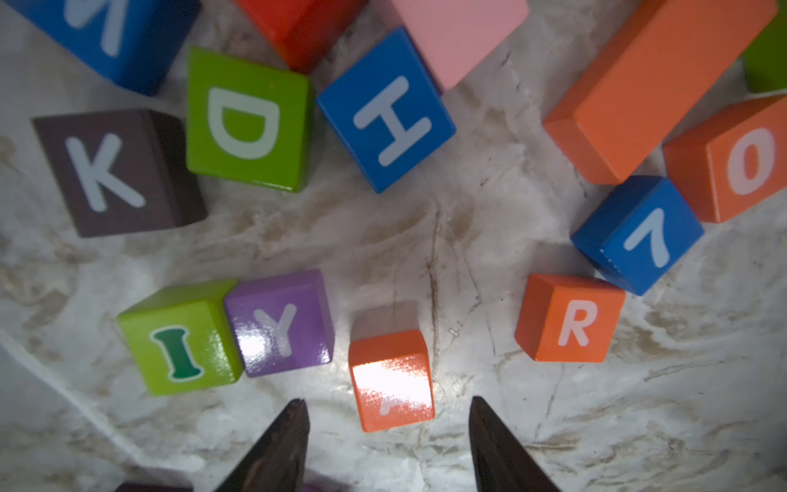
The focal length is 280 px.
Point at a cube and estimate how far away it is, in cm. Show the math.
Location: (383, 110)
Endpoints: (342, 141), (431, 82)
Apparent size = √((431 − 342)² + (141 − 82)²) = 107 px
Physical size ≈ 2.8 cm
Distance from the camera = focal length × physical size ÷ apparent size = 280 × 2.8 ÷ 107 = 7.3 cm
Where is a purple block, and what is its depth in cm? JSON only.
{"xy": [277, 310], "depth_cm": 8.9}
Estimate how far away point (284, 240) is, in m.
0.10
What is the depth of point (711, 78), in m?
0.08
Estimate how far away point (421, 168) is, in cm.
9.5
